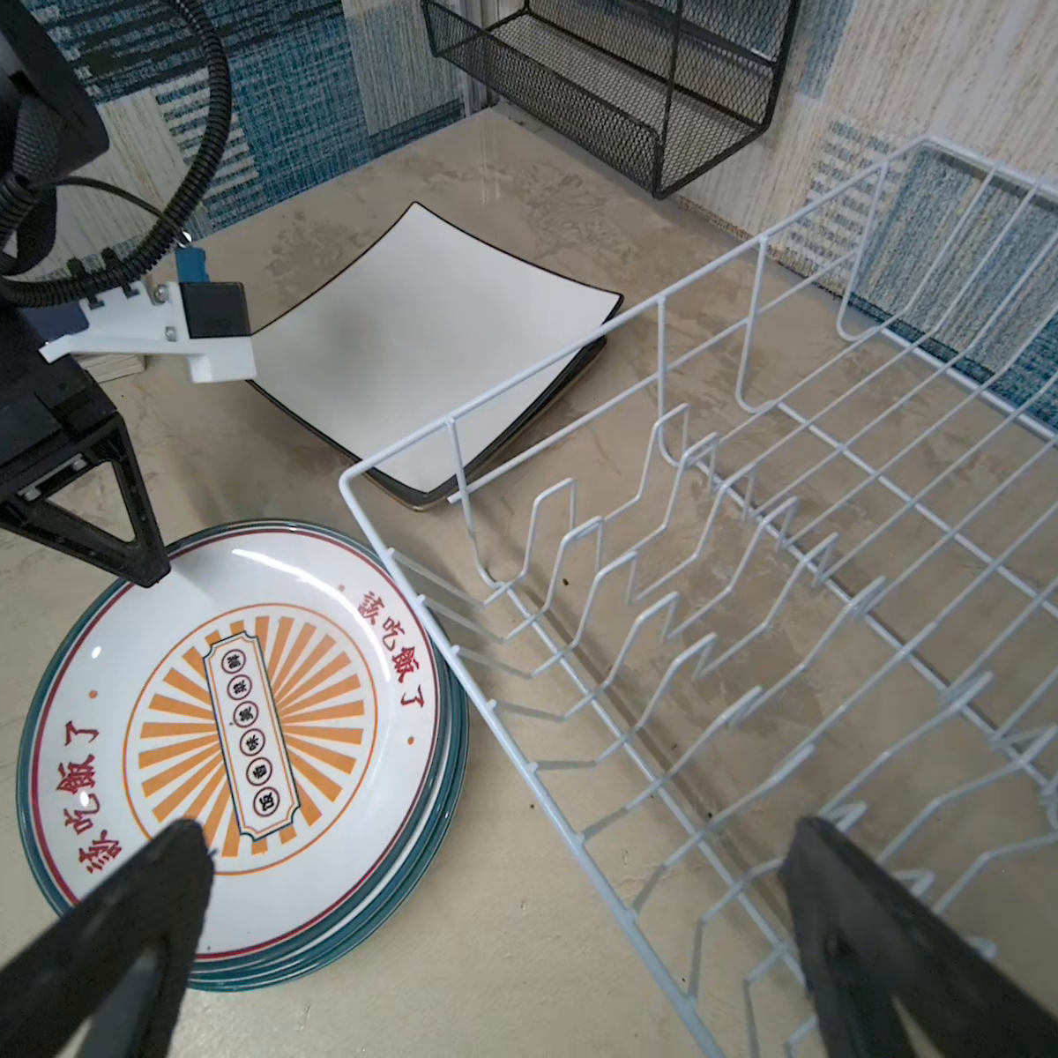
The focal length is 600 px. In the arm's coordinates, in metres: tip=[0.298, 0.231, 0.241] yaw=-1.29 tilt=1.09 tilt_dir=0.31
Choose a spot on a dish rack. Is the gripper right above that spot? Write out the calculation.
Dish rack: at (892, 567)
Going straight down, the gripper lands at: (517, 941)
Error right in the picture ~ 0.232 m
Error up in the picture ~ 0.176 m
Picture right, in the arm's axes = (cos(yaw), sin(yaw)) = (cos(-1.29), sin(-1.29)) = (0.277, -0.961)
Picture up, in the arm's axes = (-sin(yaw), cos(yaw)) = (0.961, 0.277)
Move = error right * picture right + error up * picture up = 0.232 * (0.277, -0.961) + 0.176 * (0.961, 0.277) = (0.233, -0.174) m
Goal = tip + move = (0.298, 0.231) + (0.233, -0.174) = (0.531, 0.057) m
Distance to move = sqrt(0.233**2 + (-0.174)**2) = 0.291 m
Lined up (within 0.02 m)? 0.291 >= 0.02, so no
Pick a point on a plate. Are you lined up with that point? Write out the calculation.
Plate: at (275, 626)
Going straight down, the gripper lands at: (517, 941)
Error right in the picture ~ -0.139 m
Error up in the picture ~ 0.144 m
Picture right, in the arm's axes = (cos(yaw), sin(yaw)) = (cos(-1.29), sin(-1.29)) = (0.277, -0.961)
Picture up, in the arm's axes = (-sin(yaw), cos(yaw)) = (0.961, 0.277)
Move = error right * picture right + error up * picture up = -0.139 * (0.277, -0.961) + 0.144 * (0.961, 0.277) = (0.100, 0.173) m
Goal = tip + move = (0.298, 0.231) + (0.100, 0.173) = (0.398, 0.404) m
Distance to move = sqrt(0.100**2 + 0.173**2) = 0.200 m
Lined up (within 0.02 m)? 0.200 >= 0.02, so no
